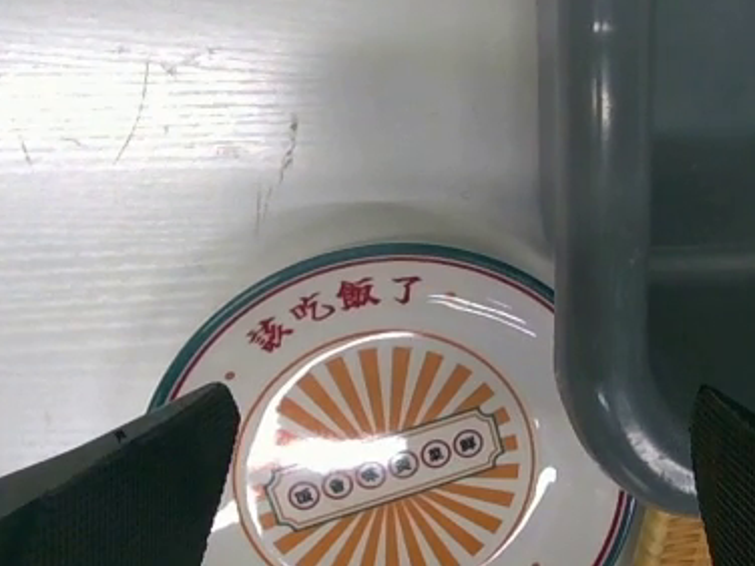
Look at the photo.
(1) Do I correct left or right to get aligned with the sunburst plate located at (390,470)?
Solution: Left, judging by the image.
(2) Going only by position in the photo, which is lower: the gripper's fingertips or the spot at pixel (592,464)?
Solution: The spot at pixel (592,464) is lower in the photo.
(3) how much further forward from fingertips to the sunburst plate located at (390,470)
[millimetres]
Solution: It's 73 mm.
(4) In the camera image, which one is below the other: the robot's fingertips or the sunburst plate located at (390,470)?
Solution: The sunburst plate located at (390,470) appears below the robot's fingertips in the camera image.
